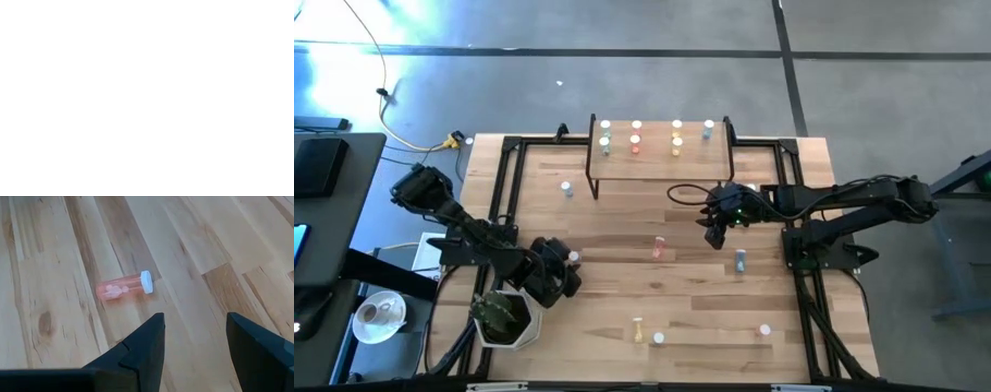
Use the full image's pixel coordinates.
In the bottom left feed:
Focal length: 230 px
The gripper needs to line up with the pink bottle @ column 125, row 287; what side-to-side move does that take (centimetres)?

left by 7.5 centimetres

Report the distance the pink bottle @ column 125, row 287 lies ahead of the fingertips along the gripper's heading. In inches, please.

6.4 inches

